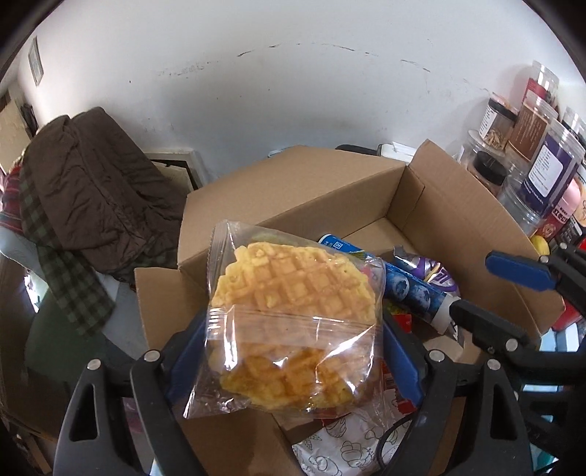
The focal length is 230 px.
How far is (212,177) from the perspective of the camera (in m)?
0.672

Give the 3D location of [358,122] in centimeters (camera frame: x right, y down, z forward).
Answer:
(12.8, -24.1, 37.4)

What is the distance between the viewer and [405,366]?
0.068m

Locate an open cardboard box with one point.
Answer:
(329, 193)

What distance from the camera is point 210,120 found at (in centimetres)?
48.6

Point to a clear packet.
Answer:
(293, 314)

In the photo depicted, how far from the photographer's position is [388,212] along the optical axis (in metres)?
0.259

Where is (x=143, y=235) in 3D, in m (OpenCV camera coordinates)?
(-0.401, -0.034, 0.511)

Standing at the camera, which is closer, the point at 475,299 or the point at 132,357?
the point at 475,299

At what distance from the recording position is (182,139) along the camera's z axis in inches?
22.34

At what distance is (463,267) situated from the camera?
0.588 feet

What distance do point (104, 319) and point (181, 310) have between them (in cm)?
49.7

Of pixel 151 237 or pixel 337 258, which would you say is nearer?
pixel 337 258

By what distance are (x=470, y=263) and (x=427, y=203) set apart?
7.5 centimetres

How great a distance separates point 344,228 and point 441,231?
0.348ft

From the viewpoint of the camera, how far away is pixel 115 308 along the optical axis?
437mm

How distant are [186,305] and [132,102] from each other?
30.21 inches

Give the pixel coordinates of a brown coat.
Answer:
(91, 182)

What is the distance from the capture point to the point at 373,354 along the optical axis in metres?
0.085

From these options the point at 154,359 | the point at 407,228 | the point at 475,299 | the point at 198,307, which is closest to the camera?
the point at 154,359
